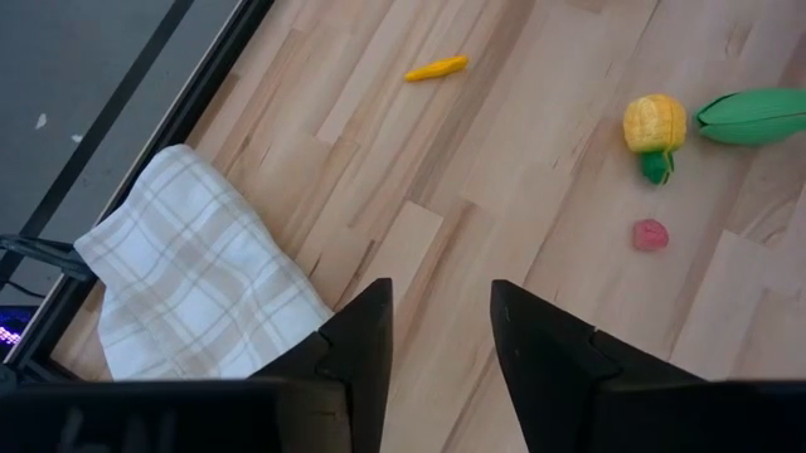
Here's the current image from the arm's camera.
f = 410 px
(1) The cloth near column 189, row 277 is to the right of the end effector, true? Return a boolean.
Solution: false
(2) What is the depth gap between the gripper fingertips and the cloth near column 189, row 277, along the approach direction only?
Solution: ~23.4 cm
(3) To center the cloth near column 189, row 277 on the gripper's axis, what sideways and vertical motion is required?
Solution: left by 20.7 cm / down by 11.0 cm
